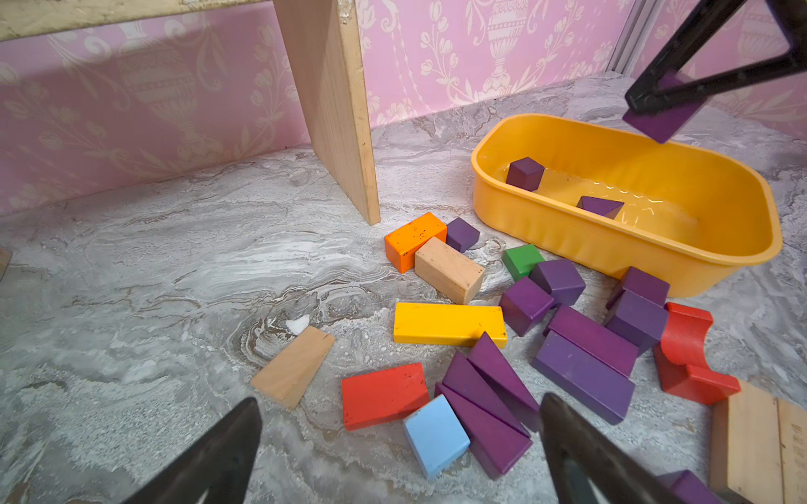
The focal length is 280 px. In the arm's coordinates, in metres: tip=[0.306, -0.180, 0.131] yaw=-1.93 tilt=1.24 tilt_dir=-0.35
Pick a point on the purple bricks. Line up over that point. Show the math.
Purple bricks: pixel (484, 392)
Where the gripper would land: (404, 472)
Gap right in the picture ~ 0.053 m
Gap up in the picture ~ 0.035 m
Picture right, in the arm's axes = (cos(yaw), sin(yaw)) = (cos(-1.93), sin(-1.93)) = (-0.352, -0.936)
Picture up, in the arm's axes = (-sin(yaw), cos(yaw)) = (0.936, -0.352)
Move = gap right * picture right + gap up * picture up = 0.053 * (-0.352, -0.936) + 0.035 * (0.936, -0.352) = (0.014, -0.062) m
Goal = tip + move = (0.306, -0.180) + (0.014, -0.062) = (0.320, -0.242) m
Distance to move = sqrt(0.014**2 + (-0.062)**2) = 0.064 m
Lined up before the move (within 0.02 m)? 0.064 >= 0.02, so no
